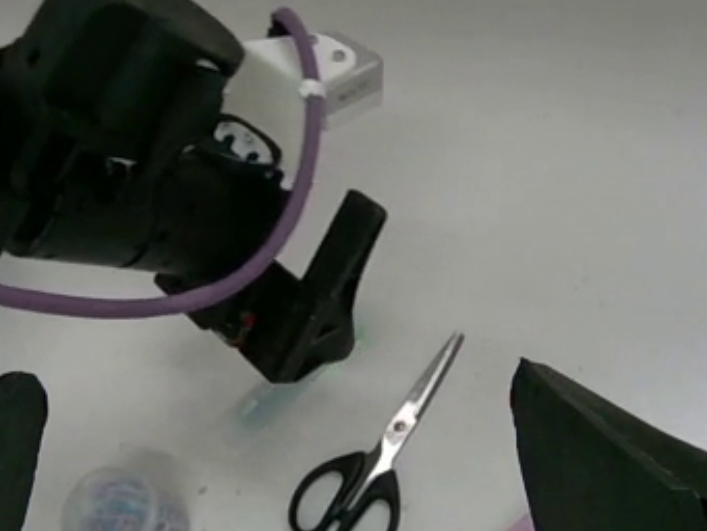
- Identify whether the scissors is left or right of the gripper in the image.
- Right
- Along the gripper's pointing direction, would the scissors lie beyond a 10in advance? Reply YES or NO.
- NO
